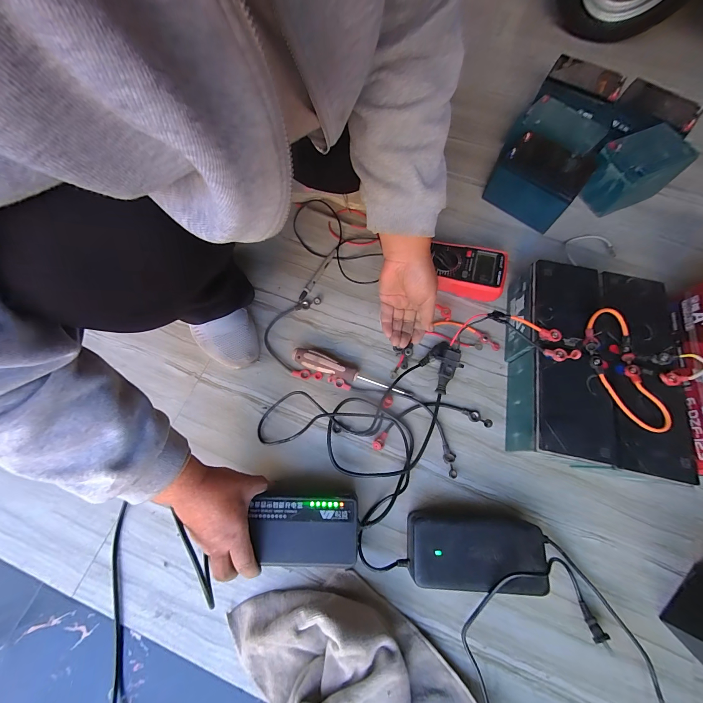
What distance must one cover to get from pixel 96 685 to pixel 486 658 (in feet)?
1.61

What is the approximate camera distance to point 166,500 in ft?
1.04

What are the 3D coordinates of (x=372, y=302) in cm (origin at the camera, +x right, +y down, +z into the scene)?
(3.8, -9.0, 55.2)

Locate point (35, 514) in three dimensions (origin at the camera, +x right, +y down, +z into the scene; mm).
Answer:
(-460, 237, 436)

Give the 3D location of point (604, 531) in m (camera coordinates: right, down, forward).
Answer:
(0.365, 0.261, 0.433)

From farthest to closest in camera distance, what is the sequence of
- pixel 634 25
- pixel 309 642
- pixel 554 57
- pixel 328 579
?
pixel 554 57 → pixel 634 25 → pixel 328 579 → pixel 309 642

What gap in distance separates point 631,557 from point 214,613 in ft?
1.91

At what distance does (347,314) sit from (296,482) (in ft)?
0.95

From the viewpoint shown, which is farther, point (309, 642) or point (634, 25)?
point (634, 25)

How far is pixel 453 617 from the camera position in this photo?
39.7 cm

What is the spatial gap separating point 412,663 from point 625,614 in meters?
0.29

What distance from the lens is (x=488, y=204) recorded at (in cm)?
63.0

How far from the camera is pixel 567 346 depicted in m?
0.42

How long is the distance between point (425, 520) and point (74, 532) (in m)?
0.49

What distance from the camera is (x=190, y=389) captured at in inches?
19.61

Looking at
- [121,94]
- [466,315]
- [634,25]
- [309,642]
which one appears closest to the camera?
[121,94]

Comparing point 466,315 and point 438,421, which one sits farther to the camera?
point 466,315

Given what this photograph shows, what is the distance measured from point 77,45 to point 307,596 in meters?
0.50

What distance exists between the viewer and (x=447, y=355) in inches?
18.80

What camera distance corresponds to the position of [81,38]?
7.7 centimetres

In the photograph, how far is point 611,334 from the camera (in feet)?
1.40

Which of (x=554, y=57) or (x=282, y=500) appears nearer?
(x=282, y=500)

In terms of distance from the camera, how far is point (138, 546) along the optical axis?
16.70 inches
